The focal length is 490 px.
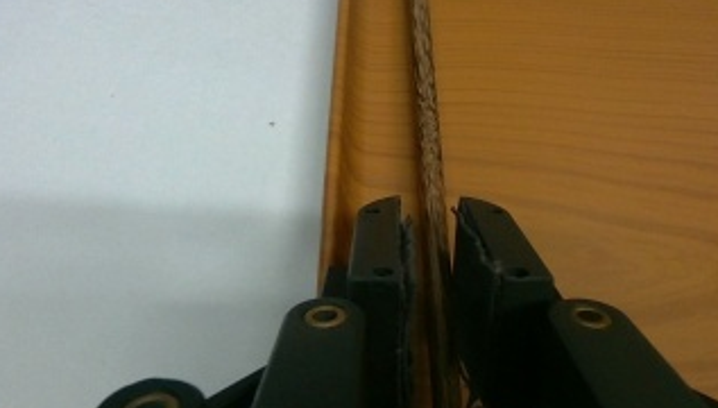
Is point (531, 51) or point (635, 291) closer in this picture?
point (635, 291)

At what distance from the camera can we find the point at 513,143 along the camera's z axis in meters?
0.140

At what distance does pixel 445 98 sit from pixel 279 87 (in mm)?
49

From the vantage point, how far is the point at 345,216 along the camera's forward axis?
4.77 inches

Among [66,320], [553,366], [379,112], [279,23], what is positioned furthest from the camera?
[279,23]

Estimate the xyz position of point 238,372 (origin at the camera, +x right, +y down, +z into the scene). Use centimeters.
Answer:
(-2.6, 3.6, 10.5)

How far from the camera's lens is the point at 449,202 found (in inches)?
4.53

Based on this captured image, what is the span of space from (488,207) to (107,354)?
0.281ft

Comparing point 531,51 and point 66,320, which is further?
point 531,51

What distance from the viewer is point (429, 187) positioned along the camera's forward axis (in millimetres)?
112

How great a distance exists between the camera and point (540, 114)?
0.482 feet

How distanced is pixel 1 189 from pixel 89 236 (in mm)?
27

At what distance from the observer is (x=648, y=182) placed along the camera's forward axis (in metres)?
0.137

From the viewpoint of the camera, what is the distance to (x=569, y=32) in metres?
0.167

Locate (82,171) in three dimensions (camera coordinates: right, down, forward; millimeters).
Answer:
(-70, -8, 129)

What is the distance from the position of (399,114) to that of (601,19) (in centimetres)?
9.0

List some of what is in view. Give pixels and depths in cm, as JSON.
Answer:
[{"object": "brown chopstick", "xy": [424, 123], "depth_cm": 13.5}]

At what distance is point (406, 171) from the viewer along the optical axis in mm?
132
